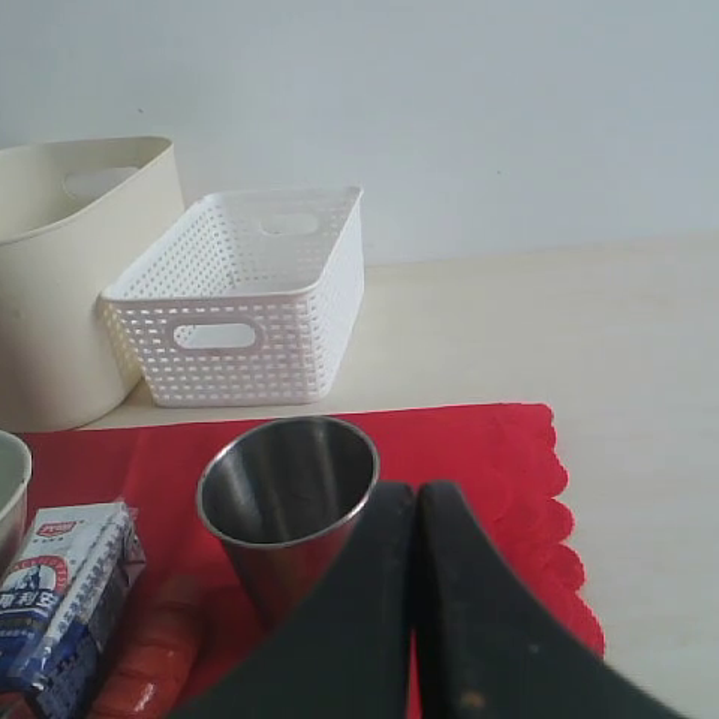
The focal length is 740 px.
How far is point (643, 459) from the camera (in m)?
0.427
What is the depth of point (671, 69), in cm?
61.7
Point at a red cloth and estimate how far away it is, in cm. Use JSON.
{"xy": [492, 448], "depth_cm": 43.2}
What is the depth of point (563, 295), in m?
0.613
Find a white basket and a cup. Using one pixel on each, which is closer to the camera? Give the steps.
White basket: at (238, 307), depth: about 46.2 cm
Cup: at (282, 495), depth: about 35.6 cm
Comparison: 35.6 < 46.2
Answer: cup
